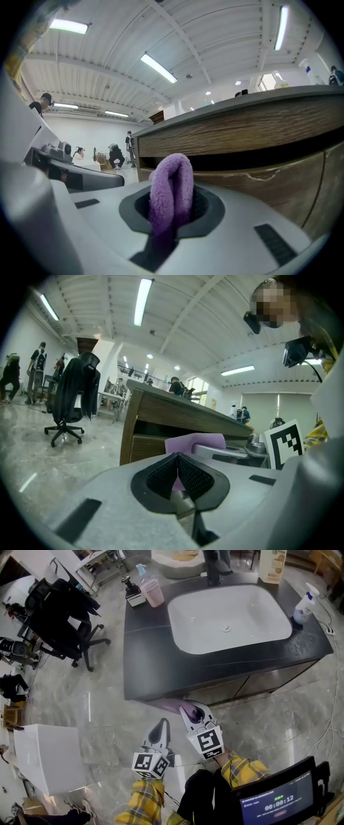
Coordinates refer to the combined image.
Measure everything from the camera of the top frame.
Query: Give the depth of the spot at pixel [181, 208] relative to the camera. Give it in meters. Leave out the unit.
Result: 0.07
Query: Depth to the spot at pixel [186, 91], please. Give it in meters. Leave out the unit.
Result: 2.93
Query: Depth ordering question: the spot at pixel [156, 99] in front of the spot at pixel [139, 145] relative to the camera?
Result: No.
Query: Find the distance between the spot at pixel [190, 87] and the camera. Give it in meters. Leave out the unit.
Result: 2.81
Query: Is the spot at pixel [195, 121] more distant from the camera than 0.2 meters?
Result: No.
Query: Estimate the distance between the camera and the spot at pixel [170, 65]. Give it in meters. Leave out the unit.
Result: 1.79
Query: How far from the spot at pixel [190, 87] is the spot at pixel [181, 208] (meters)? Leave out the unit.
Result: 3.46
